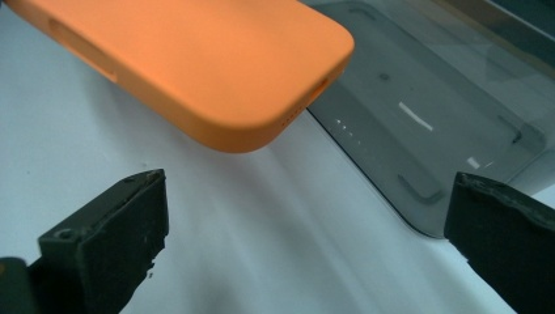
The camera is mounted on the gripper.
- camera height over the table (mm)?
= 128
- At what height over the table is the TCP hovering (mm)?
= 37
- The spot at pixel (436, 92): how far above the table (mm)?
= 0
